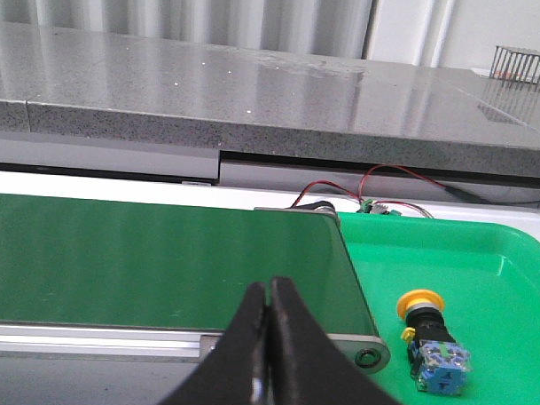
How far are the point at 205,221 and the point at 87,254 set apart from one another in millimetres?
96

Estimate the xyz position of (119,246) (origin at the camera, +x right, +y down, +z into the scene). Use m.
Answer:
(-0.111, 0.032, 0.322)

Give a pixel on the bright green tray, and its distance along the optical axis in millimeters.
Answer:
[491, 258], 489 millimeters

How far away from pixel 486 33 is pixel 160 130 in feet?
3.200

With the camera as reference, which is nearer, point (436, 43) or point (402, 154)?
point (402, 154)

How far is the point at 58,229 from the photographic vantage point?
0.332 m

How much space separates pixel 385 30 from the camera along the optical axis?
3.645 ft

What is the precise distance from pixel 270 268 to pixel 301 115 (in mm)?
327

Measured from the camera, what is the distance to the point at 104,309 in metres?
0.265

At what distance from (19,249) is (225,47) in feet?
2.774

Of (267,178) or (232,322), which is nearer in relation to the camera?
(232,322)

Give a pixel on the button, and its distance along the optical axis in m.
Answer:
[431, 338], 0.328 m

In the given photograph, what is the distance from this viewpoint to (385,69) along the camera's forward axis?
101.6 centimetres

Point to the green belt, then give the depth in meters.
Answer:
(152, 258), 0.314 meters

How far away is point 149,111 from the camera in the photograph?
53.6 centimetres

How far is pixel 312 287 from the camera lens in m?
0.307

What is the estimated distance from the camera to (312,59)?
104.2 centimetres

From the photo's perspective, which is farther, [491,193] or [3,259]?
[491,193]

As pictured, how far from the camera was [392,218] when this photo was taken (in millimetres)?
487

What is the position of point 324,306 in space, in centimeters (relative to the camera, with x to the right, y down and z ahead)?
(3.6, 6.9, 29.0)
